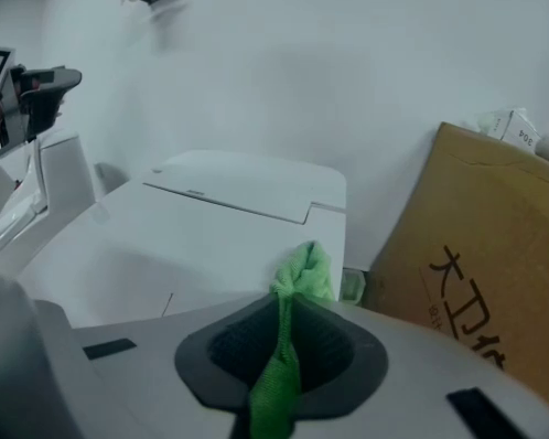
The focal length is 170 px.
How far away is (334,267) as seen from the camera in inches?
5.83

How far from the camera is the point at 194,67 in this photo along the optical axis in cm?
35.2

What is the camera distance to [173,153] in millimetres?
551

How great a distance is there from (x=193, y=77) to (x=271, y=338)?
60.8cm

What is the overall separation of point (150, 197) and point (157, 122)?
0.472 metres

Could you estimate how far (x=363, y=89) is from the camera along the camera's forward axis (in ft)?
0.941

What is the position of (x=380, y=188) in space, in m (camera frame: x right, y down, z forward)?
(0.298, -0.086, 0.411)

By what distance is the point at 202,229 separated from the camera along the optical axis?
0.184 m

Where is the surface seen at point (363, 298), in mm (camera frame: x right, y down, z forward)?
(340, 311, 570)

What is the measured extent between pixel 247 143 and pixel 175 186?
0.269 metres

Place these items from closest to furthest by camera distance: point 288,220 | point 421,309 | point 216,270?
point 216,270 < point 288,220 < point 421,309

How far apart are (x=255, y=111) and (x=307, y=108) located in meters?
0.137

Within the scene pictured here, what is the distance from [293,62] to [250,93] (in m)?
0.133

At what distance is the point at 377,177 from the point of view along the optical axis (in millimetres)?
397

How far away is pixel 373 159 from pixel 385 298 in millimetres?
402

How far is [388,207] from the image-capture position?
436 millimetres

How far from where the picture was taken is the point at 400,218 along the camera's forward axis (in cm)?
43.4

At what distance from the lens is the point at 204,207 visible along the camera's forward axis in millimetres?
216

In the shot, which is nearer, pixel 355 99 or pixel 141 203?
pixel 141 203

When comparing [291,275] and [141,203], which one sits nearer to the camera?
[291,275]

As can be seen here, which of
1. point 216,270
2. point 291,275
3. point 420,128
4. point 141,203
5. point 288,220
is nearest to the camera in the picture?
point 291,275

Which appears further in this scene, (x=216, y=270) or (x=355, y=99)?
(x=355, y=99)

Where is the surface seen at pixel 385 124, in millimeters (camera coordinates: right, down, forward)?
(262, -226, 314)
